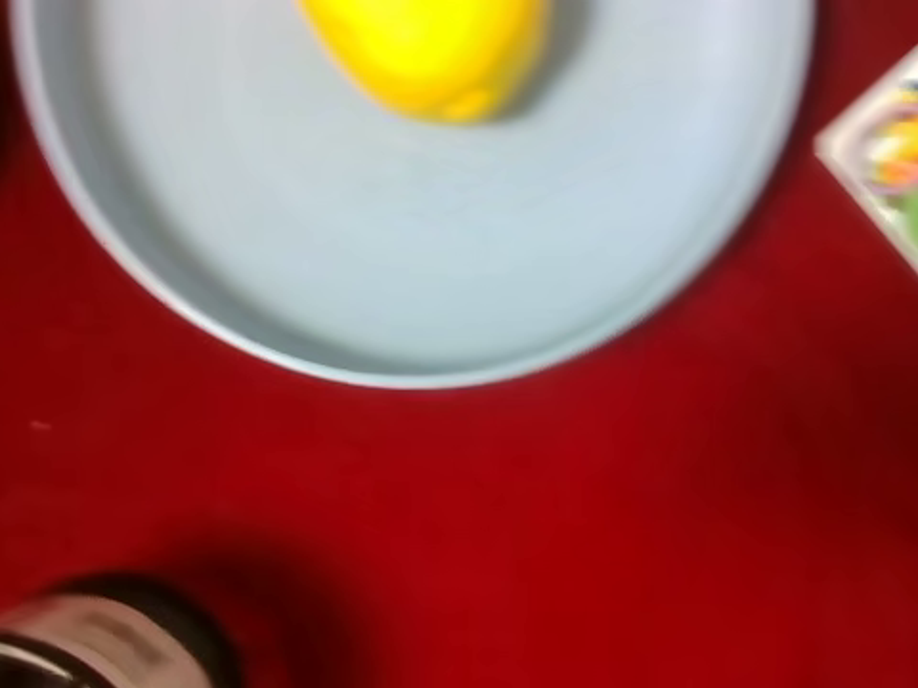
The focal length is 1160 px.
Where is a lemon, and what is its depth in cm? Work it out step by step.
Position in the image: (448, 62)
Edges: (339, 62), (536, 62)
Span in the image = 536 − 339 = 197 px
Actual span ≈ 5.3 cm
Depth = focal length × actual span / span in the image = 1160 × 5.3 / 197 = 31.2 cm
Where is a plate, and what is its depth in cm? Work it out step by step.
Position in the image: (360, 243)
Edges: (65, 193), (758, 193)
Span in the image = 758 − 65 = 693 px
Actual span ≈ 19.7 cm
Depth = focal length × actual span / span in the image = 1160 × 19.7 / 693 = 33.0 cm
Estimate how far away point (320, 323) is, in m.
0.354
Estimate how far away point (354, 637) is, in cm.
37.7
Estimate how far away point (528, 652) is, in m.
0.378
